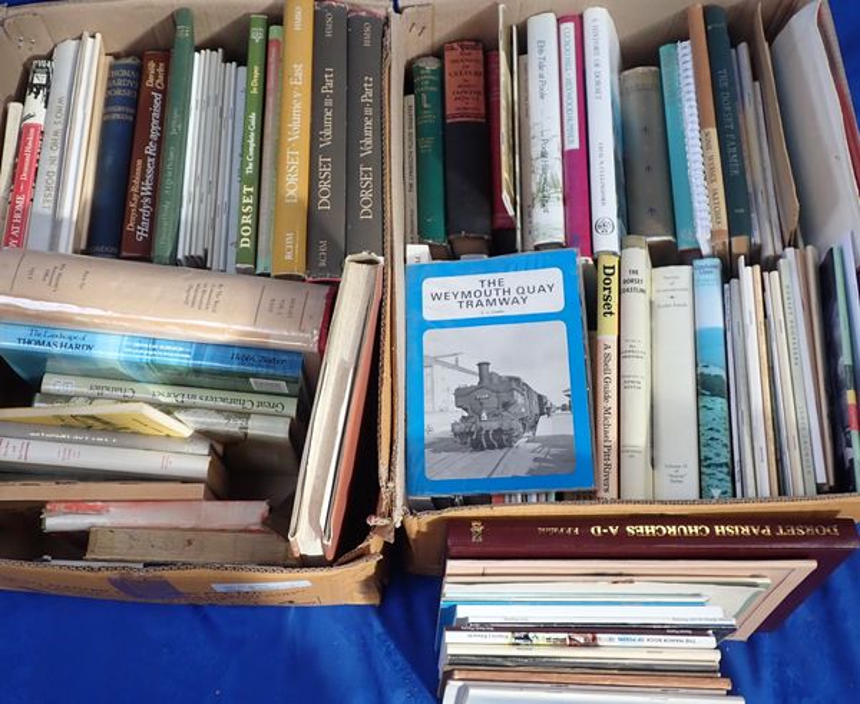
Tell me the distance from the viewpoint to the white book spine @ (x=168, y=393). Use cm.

117

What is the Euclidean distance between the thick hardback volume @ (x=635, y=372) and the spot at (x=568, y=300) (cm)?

9

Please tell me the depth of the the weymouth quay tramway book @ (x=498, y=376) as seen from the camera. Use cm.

115

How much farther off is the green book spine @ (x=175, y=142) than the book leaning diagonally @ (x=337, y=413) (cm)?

19

